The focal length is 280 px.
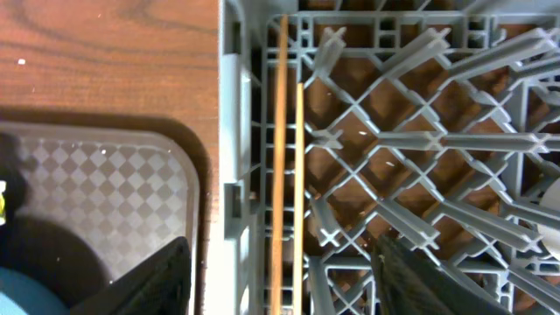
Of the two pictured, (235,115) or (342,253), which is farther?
(342,253)

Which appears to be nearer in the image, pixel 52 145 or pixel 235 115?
pixel 235 115

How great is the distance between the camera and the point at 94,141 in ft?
0.808

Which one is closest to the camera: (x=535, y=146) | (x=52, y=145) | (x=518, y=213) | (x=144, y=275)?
(x=144, y=275)

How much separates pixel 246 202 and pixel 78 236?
0.600 ft

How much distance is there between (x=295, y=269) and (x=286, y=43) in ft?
0.597

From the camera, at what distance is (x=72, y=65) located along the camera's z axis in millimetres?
247

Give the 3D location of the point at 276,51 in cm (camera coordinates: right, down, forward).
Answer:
(0.0, -8.3, 22.5)

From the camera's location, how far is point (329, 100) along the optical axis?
238mm

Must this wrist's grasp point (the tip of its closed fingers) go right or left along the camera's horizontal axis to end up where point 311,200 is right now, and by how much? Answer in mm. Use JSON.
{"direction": "right", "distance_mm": 27}

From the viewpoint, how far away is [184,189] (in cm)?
24.7

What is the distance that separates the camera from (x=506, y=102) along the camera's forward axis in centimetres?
22.6

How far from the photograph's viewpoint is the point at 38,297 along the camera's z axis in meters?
0.236

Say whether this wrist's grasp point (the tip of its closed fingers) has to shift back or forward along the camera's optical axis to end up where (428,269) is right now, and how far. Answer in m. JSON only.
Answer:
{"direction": "back", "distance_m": 0.026}

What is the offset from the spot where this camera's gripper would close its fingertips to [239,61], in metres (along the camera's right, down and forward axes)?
(-0.020, -0.084, 0.054)

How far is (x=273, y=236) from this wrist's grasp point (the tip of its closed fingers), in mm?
139

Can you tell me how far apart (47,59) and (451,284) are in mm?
325

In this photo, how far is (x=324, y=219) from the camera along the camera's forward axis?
172mm

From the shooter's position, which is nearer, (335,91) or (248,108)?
(248,108)

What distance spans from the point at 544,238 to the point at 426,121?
124 mm

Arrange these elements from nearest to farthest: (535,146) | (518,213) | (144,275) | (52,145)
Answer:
(144,275), (535,146), (518,213), (52,145)

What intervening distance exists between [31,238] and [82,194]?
0.064m

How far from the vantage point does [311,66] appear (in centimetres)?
22.3

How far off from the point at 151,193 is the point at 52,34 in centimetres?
16.4

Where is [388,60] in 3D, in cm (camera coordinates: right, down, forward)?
(8.0, -6.8, 20.2)

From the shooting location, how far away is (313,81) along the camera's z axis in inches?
9.29

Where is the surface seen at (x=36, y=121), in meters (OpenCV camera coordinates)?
(-0.216, -0.031, 0.252)
